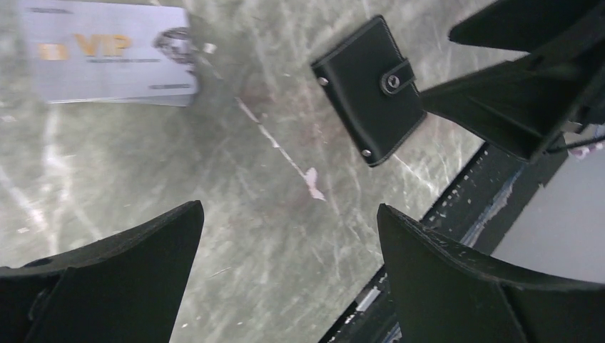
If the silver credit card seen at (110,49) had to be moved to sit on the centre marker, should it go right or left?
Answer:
right
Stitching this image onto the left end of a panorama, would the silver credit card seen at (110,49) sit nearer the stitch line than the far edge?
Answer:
no
